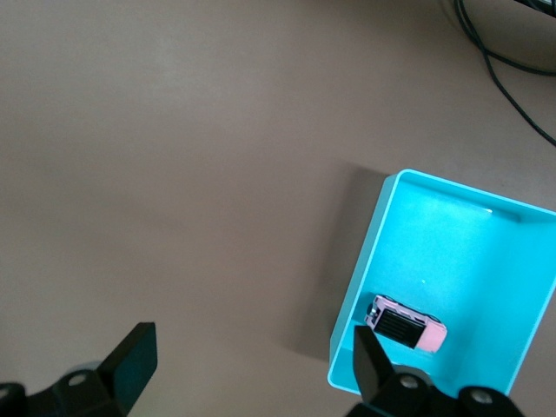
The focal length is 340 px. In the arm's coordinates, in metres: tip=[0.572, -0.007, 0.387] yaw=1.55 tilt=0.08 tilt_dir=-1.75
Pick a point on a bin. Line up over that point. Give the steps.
Bin: at (365, 270)
Going straight down, the gripper lands at: (290, 221)
Gap right in the image ≈ 0.105 m
Gap up in the image ≈ -0.055 m
Image right, in the arm's axes = (cos(yaw), sin(yaw)) = (cos(1.55), sin(1.55)) = (0.021, 1.000)
Image up, in the arm's axes = (-sin(yaw), cos(yaw)) = (-1.000, 0.021)
Move = gap right × image right + gap up × image up = 0.105 × (0.021, 1.000) + (-0.055) × (-1.000, 0.021) = (0.057, 0.104) m
Target = tip + move = (0.572, -0.007) + (0.057, 0.104) = (0.629, 0.097) m
Distance to move = √(0.057² + 0.104²) = 0.119 m
Lined up before the move (within 0.02 m)? 0.119 ≥ 0.02, so no
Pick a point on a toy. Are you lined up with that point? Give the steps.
Toy: at (407, 325)
Going straight down, the gripper lands at: (290, 221)
Gap right in the image ≈ 0.180 m
Gap up in the image ≈ -0.155 m
Image right, in the arm's axes = (cos(yaw), sin(yaw)) = (cos(1.55), sin(1.55)) = (0.021, 1.000)
Image up, in the arm's axes = (-sin(yaw), cos(yaw)) = (-1.000, 0.021)
Move = gap right × image right + gap up × image up = 0.180 × (0.021, 1.000) + (-0.155) × (-1.000, 0.021) = (0.159, 0.177) m
Target = tip + move = (0.572, -0.007) + (0.159, 0.177) = (0.731, 0.170) m
Distance to move = √(0.159² + 0.177²) = 0.238 m
Lined up (within 0.02 m)? 0.238 ≥ 0.02, so no
